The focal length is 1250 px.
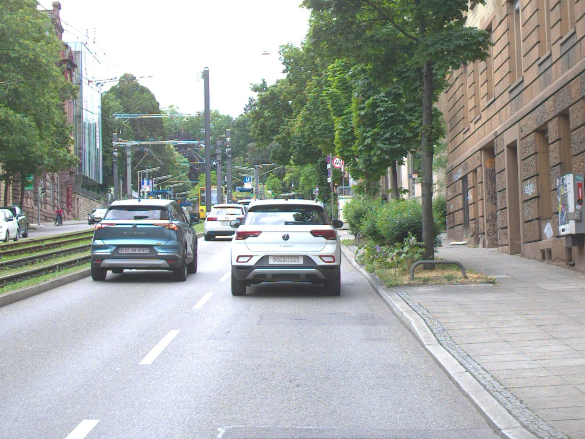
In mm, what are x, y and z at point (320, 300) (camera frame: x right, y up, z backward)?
(426, -1239, -19303)

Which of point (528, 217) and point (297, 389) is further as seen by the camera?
point (528, 217)

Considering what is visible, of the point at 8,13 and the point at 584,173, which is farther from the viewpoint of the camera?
the point at 8,13

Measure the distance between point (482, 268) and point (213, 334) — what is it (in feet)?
36.8

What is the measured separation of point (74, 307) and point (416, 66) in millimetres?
8306

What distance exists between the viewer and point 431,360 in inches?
480

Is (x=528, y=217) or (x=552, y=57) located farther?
(x=528, y=217)

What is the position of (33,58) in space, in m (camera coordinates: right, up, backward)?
(-13.78, 8.48, -66.75)

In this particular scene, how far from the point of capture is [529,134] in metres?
27.5

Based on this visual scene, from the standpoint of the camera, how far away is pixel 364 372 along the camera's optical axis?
11.4 metres

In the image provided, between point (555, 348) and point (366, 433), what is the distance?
14.3ft

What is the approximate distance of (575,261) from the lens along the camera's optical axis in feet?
76.0

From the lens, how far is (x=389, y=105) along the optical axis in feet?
87.9

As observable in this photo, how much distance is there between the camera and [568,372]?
10.6 meters

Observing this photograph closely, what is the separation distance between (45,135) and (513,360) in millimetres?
55113

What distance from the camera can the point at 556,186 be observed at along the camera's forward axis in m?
25.5

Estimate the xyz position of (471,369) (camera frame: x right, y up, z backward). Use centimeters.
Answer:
(159, -132, -1109)

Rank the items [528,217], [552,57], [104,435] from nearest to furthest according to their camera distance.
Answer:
[104,435] → [552,57] → [528,217]

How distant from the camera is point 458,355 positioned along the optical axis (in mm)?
12081

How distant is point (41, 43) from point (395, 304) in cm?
4924

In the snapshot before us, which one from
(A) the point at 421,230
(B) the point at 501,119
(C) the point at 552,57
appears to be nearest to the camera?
(A) the point at 421,230

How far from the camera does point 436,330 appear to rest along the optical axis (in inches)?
551

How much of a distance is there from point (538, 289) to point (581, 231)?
2.78 meters
